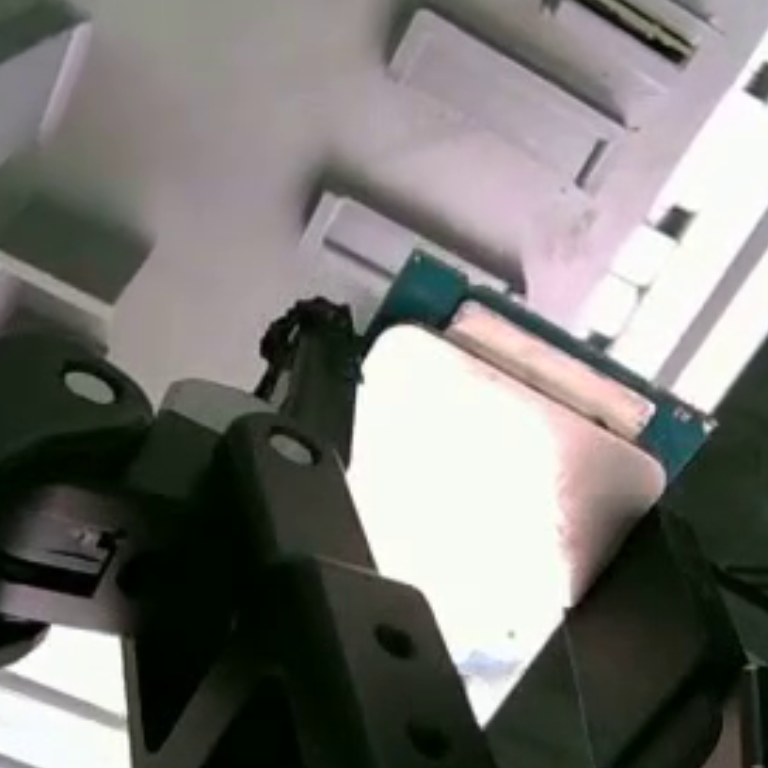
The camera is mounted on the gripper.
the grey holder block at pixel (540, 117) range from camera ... 26.1 centimetres
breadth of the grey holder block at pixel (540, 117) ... 1.6 centimetres
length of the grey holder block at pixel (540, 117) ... 5.5 centimetres
